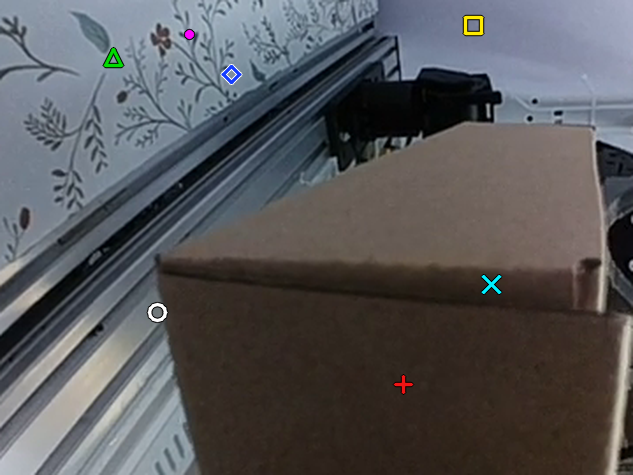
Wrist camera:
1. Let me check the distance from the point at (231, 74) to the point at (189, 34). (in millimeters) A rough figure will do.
54
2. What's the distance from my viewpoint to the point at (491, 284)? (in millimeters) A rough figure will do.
53
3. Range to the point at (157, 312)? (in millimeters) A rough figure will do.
321
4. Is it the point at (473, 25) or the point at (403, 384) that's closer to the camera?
point at (403, 384)
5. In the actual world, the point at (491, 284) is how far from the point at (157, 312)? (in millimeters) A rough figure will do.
290
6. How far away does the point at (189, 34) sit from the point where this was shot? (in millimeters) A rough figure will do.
343
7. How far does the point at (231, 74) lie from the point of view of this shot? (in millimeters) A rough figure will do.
392
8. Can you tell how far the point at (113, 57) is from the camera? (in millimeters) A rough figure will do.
281
